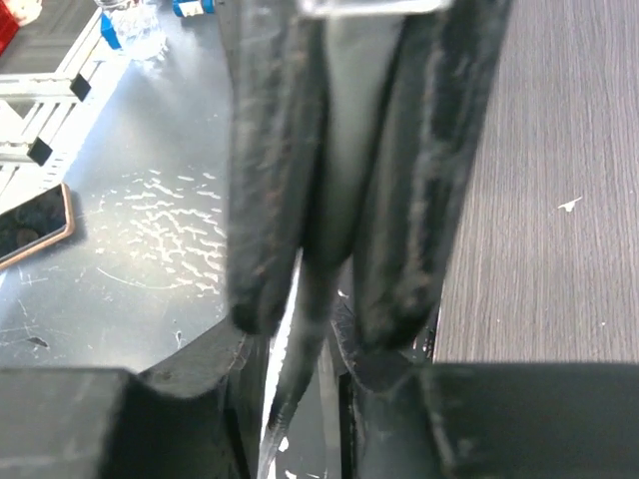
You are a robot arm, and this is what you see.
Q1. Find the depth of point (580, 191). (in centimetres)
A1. It's roughly 40.1 cm from the lens.

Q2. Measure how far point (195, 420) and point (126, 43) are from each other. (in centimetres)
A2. Straight line: 67.4 cm.

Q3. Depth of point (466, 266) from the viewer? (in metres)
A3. About 0.386 m from the camera.

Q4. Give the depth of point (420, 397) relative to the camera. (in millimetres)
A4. Somewhere near 42 mm.

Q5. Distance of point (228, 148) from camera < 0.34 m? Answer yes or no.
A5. no

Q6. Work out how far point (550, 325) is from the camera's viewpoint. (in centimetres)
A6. Close to 35.1 cm.

